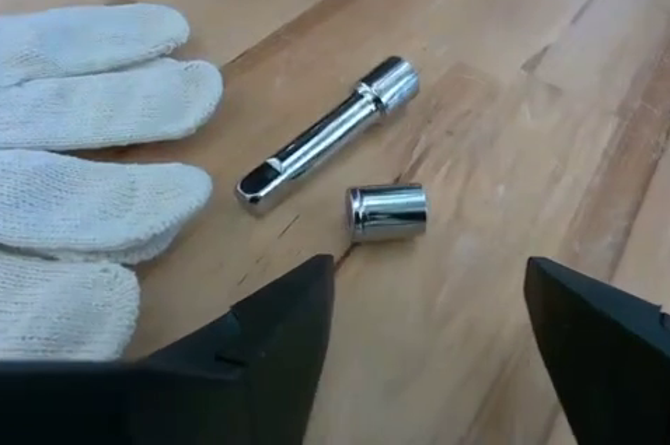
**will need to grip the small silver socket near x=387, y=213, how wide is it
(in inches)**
0.6 in

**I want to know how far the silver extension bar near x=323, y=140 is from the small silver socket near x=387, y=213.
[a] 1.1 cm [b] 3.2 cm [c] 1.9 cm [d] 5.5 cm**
b

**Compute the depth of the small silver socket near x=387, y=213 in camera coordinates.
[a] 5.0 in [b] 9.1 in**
a

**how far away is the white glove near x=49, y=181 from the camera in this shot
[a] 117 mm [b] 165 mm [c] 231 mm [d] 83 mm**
a

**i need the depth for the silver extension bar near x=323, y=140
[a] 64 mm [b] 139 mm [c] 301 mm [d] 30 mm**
b

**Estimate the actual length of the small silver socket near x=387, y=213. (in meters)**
0.022 m

